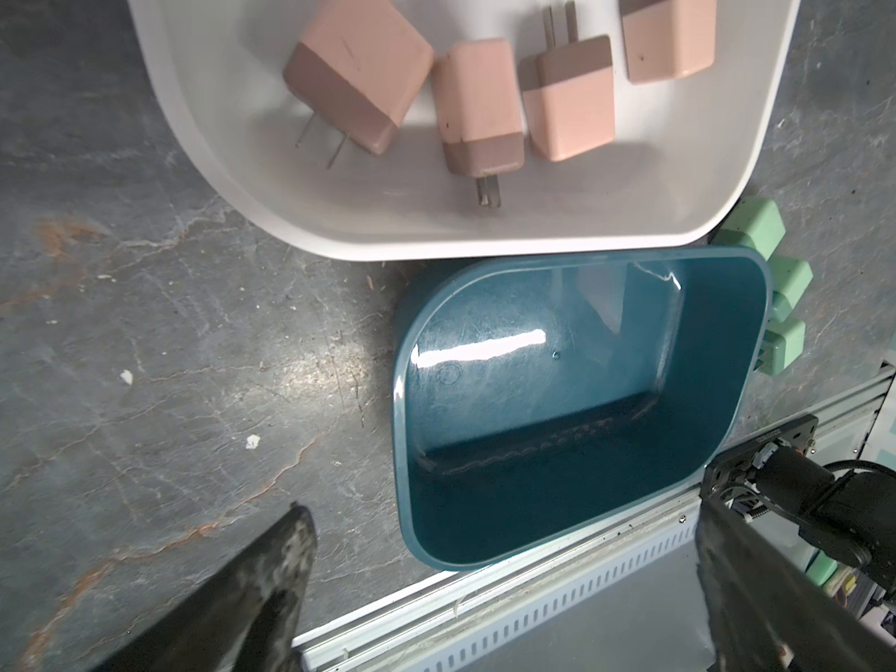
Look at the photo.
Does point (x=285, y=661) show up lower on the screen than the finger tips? yes
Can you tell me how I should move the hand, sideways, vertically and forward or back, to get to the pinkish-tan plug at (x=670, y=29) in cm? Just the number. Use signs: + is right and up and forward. [+8.5, +12.8, +16.6]
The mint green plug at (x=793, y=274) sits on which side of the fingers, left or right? right
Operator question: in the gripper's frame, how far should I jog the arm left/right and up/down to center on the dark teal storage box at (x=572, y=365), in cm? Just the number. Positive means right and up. [+5.4, -5.9]
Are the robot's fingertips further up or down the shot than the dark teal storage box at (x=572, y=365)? down
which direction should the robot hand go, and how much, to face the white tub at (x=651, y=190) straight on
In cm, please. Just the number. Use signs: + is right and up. [+9.5, +5.4]
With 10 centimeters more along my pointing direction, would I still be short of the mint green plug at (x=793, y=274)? yes
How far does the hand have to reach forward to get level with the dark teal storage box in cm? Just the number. 17.1
